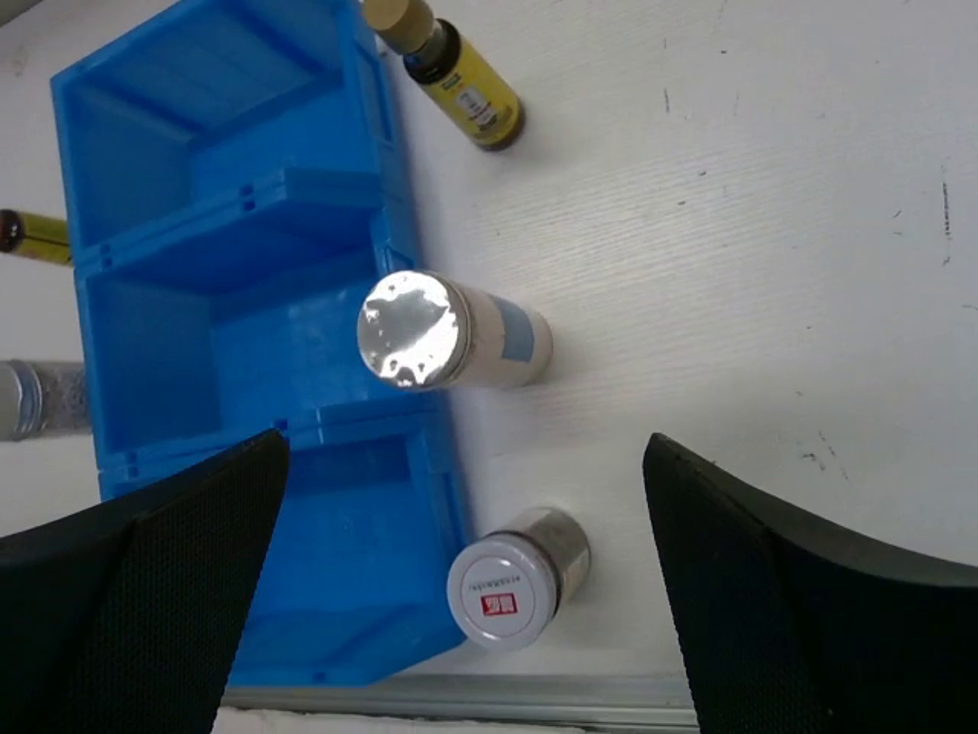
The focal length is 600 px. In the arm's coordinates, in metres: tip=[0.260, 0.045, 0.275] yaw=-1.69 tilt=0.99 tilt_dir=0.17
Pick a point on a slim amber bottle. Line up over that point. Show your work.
Slim amber bottle: pixel (443, 61)
Spot straight below the gripper: (637, 417)
Offset right in the picture ≈ -0.087 m
Offset up in the picture ≈ 0.197 m
Picture right, in the arm's axes = (cos(yaw), sin(yaw)) = (cos(-1.69), sin(-1.69)) = (-0.119, -0.993)
Picture up, in the arm's axes = (-sin(yaw), cos(yaw)) = (0.993, -0.119)
Move = offset right · picture right + offset up · picture up = -0.087 · (-0.119, -0.993) + 0.197 · (0.993, -0.119) = (0.206, 0.063) m
Goal = tip + move = (0.260, 0.045) + (0.206, 0.063) = (0.466, 0.108) m
Length of the move = √(0.206² + 0.063²) = 0.215 m
Lined up before the move (within 0.02 m)? 0.215 ≥ 0.02, so no
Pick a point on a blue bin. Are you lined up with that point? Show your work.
Blue bin: pixel (239, 191)
Spot straight below the gripper: (637, 417)
Offset right in the picture ≈ -0.231 m
Offset up in the picture ≈ 0.141 m
Picture right, in the arm's axes = (cos(yaw), sin(yaw)) = (cos(-1.69), sin(-1.69)) = (-0.119, -0.993)
Picture up, in the arm's axes = (-sin(yaw), cos(yaw)) = (0.993, -0.119)
Move = offset right · picture right + offset up · picture up = -0.231 · (-0.119, -0.993) + 0.141 · (0.993, -0.119) = (0.168, 0.213) m
Goal = tip + move = (0.260, 0.045) + (0.168, 0.213) = (0.428, 0.258) m
Length of the move = √(0.168² + 0.213²) = 0.271 m
Lined up (within 0.02 m)? 0.271 ≥ 0.02, so no
